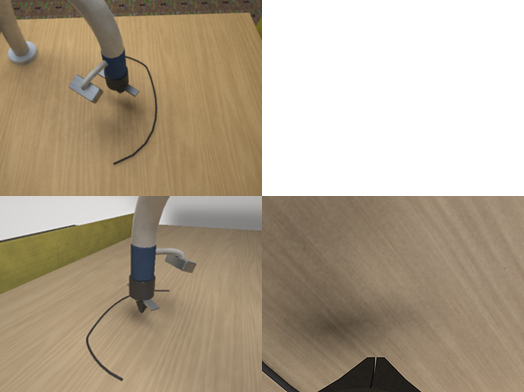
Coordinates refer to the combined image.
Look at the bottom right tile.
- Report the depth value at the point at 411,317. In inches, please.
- 6.0 in.
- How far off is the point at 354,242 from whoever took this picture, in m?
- 0.132 m.
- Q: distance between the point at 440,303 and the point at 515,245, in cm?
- 6.4 cm.
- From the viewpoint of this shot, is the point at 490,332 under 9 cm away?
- No.
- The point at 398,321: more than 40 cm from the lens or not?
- No.
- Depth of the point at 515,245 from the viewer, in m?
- 0.131 m.
